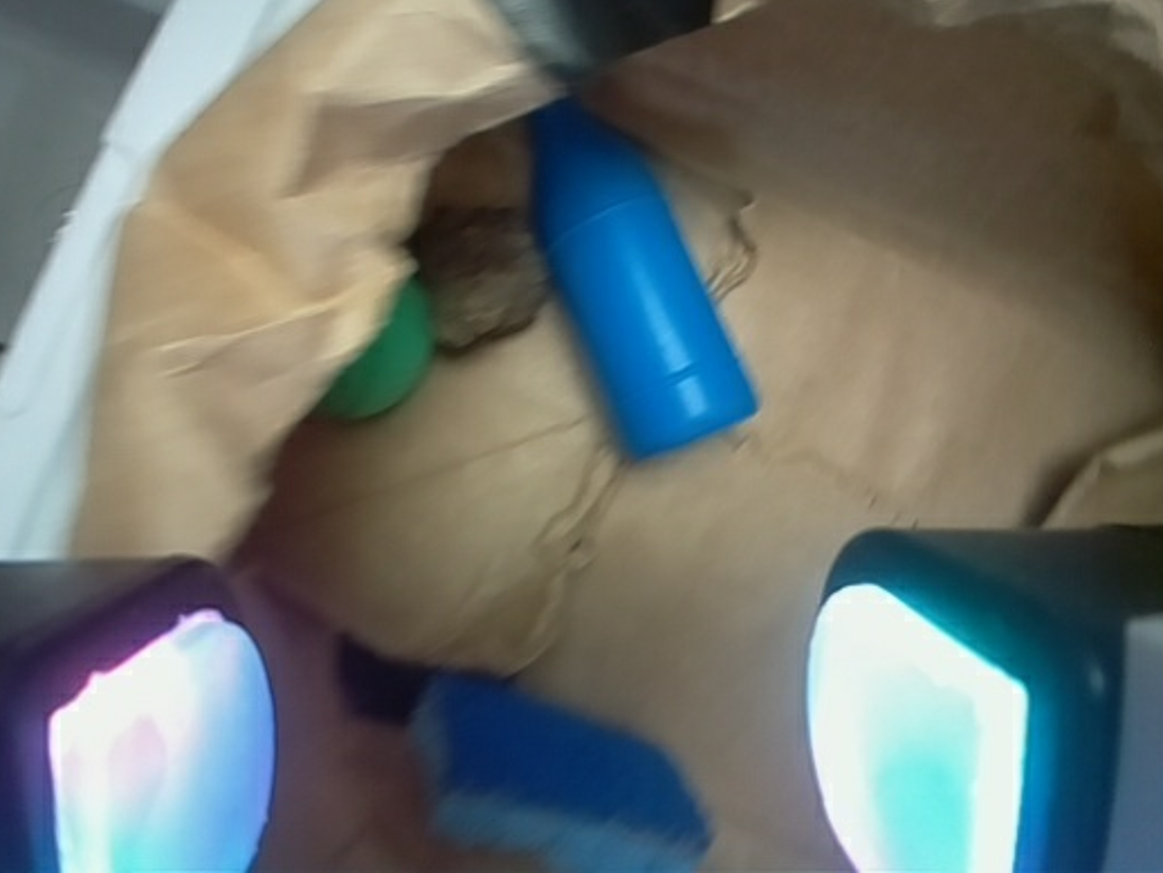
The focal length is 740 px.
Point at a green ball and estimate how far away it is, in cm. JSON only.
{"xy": [378, 369], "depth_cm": 17.1}
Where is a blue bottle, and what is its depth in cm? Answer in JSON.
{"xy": [636, 288], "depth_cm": 16.8}
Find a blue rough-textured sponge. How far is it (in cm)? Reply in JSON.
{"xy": [557, 773], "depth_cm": 16.3}
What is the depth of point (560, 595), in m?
0.191
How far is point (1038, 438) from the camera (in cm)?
19.3
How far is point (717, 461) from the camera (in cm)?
19.4
